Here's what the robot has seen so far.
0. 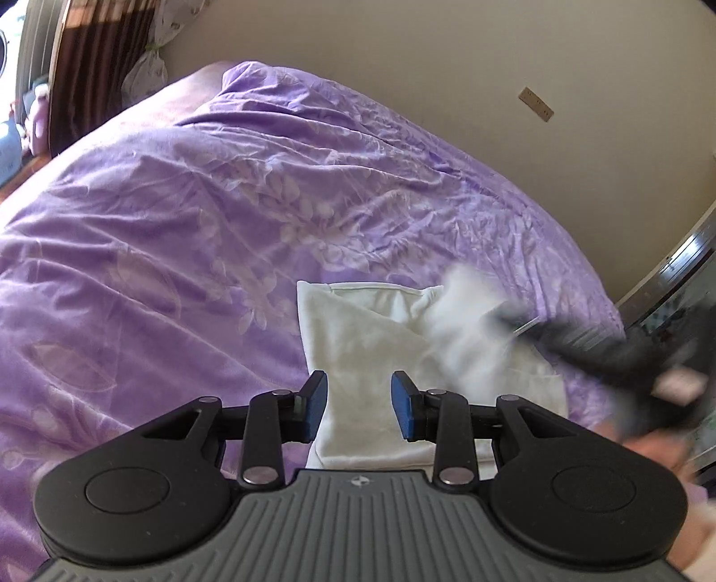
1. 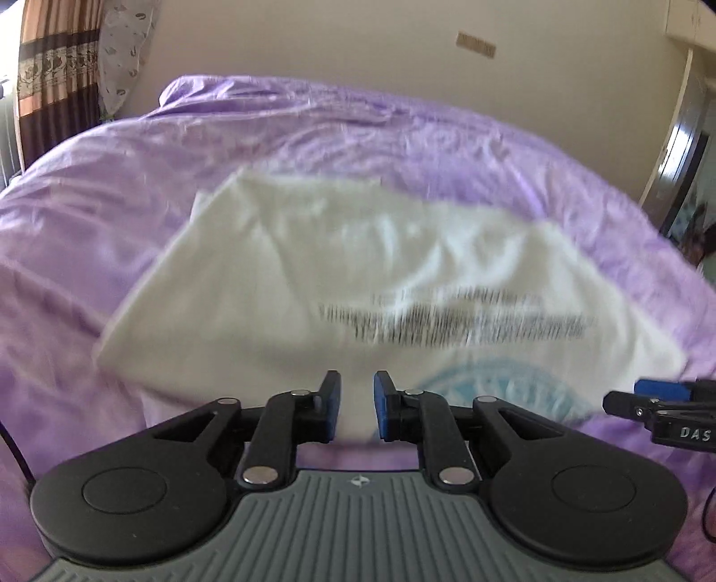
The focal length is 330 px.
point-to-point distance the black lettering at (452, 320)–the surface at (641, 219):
32.4 in
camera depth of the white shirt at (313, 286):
8.9 in
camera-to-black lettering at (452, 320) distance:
9.4 in
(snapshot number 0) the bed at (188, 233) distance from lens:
11.5 in
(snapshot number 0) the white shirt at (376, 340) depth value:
14.6 in
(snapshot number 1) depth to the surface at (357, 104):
32.4 in
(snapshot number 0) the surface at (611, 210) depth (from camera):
71.9 in
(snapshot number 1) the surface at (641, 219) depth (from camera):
24.9 in
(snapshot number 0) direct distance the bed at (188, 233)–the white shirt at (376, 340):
9.0 in
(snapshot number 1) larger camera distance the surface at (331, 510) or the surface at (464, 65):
The surface at (464, 65)
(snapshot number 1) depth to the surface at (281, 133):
19.1 in
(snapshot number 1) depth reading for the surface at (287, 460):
2.6 in
